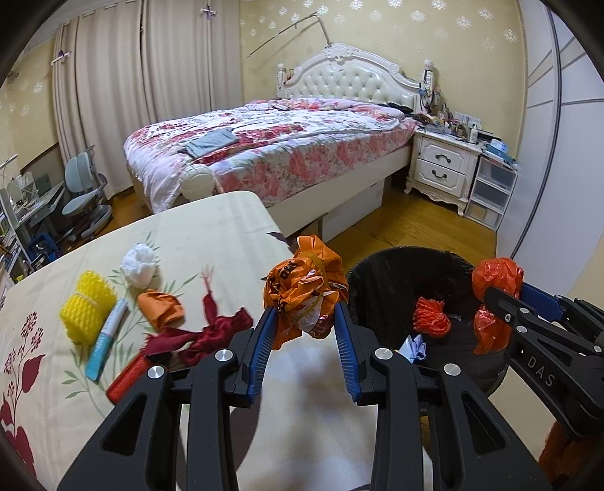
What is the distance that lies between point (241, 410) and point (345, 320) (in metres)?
0.10

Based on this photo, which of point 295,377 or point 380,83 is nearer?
point 295,377

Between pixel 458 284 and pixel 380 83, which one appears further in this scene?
pixel 380 83

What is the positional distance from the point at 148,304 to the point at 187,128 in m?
1.48

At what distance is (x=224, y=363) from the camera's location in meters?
0.07

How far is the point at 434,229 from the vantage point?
4.492 feet

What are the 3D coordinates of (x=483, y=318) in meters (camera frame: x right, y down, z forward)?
(0.133, 0.048, 0.128)

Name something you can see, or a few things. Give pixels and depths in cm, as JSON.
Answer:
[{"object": "tabletop", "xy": [211, 227], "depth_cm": 30.2}]

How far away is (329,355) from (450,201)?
1.81m

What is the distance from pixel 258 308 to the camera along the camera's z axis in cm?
20.0

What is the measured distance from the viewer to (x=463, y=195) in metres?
1.41

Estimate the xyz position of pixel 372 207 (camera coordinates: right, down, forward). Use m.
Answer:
(0.462, -0.309, 1.498)

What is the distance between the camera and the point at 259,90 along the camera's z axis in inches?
105.92

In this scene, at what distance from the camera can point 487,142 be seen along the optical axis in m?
1.21

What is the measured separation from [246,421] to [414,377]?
122 millimetres

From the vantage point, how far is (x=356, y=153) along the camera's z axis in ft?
3.36

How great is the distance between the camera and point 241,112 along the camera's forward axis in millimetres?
1840

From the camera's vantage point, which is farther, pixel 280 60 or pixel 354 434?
pixel 280 60
